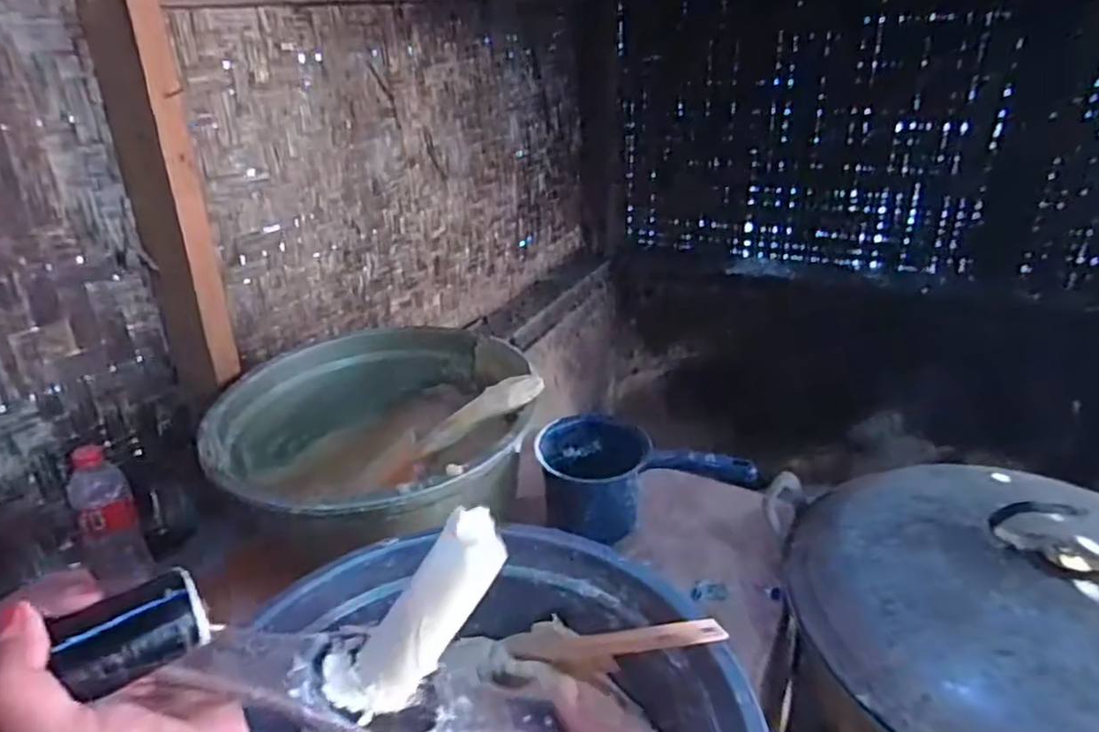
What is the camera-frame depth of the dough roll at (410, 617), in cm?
34.1
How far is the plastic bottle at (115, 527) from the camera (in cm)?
88.5
